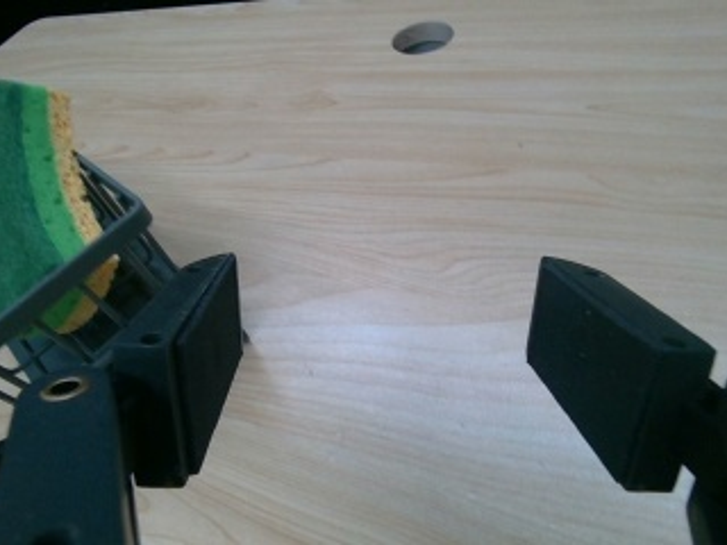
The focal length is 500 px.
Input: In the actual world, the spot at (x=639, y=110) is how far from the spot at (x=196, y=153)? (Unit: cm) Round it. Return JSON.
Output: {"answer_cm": 30}
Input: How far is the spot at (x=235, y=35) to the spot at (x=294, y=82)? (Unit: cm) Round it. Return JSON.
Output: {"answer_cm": 13}
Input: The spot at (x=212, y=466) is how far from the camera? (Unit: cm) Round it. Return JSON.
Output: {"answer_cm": 22}
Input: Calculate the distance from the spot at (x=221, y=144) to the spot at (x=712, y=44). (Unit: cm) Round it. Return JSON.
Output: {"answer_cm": 34}
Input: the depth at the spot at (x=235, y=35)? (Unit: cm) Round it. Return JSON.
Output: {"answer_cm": 48}
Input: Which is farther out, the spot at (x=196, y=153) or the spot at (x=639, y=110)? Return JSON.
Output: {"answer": "spot at (x=196, y=153)"}
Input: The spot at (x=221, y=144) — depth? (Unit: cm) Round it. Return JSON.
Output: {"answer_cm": 37}
